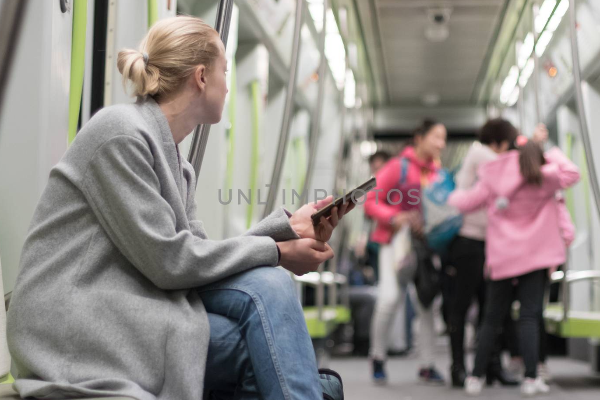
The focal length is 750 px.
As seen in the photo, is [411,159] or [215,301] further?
[411,159]

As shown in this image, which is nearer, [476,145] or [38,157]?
[38,157]

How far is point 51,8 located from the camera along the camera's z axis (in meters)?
2.10

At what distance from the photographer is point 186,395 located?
4.88ft

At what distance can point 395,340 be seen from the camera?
673cm

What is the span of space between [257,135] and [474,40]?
3454mm

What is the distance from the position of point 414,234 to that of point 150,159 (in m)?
3.12

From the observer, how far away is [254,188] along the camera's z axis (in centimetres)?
495

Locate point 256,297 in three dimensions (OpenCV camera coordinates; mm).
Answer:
(-93, 208, 1612)

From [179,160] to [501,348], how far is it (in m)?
3.70

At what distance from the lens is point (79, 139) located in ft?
5.10

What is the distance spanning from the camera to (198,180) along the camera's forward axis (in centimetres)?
363

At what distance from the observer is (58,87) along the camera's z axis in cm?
214

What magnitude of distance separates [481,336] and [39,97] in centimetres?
282

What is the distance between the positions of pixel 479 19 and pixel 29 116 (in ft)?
17.9

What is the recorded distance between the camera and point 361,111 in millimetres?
8401

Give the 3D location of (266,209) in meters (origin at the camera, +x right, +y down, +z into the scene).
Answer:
(-0.12, 0.03, 2.72)

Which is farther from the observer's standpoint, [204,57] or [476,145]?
[476,145]

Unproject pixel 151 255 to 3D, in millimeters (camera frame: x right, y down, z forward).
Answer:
(-299, 112, 1523)

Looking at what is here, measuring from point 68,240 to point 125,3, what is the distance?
1.56 metres

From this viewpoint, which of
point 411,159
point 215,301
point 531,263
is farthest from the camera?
point 411,159

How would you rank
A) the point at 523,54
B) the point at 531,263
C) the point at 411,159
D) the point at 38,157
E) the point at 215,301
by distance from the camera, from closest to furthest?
1. the point at 215,301
2. the point at 38,157
3. the point at 531,263
4. the point at 411,159
5. the point at 523,54

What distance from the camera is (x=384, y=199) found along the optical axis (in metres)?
4.69
